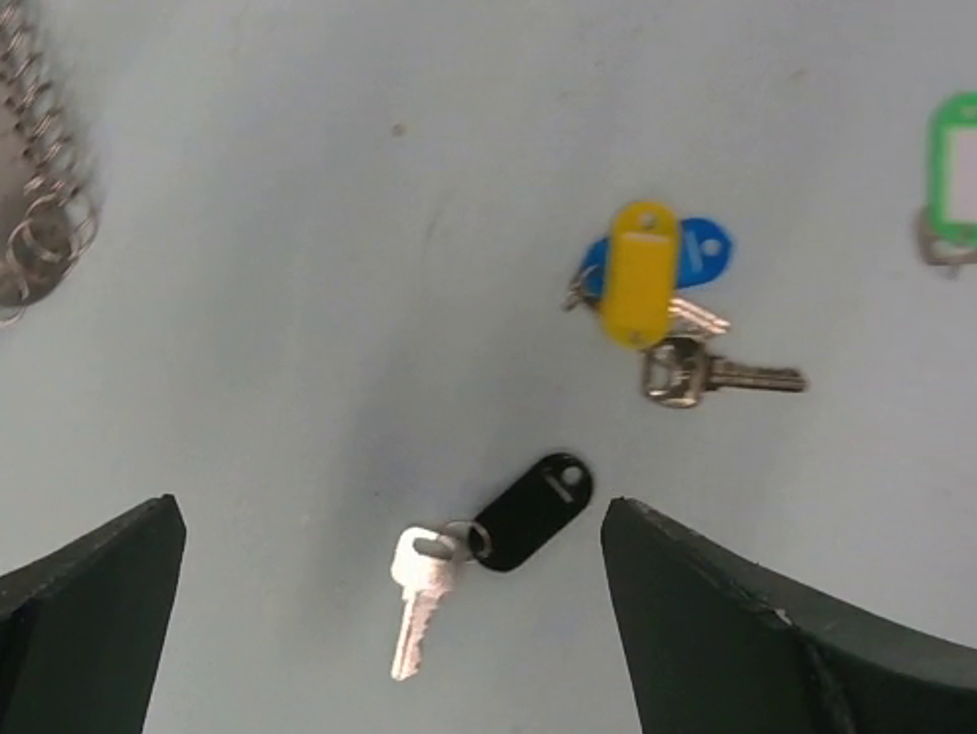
Operator: If a divider were set up midway between the yellow tag at (x=641, y=254) and the green-tagged key at (x=972, y=127), which compartment would the yellow tag at (x=641, y=254) end up in, from the camera's view: left or right?
Robot: Left
Operator: To swap the places of the black-tagged key at (x=540, y=504) and the blue tag at (x=708, y=244), which way in the image must the blue tag at (x=708, y=244) move, right or left?
Robot: Left
Operator: If the green-tagged key at (x=972, y=127) switched sides relative to the gripper, would it end up on the camera's left?
Robot: Yes
Operator: To approach the blue tag at (x=708, y=244) from its side facing toward the gripper, should you come in from the right or left, in the camera's view?
Robot: Left
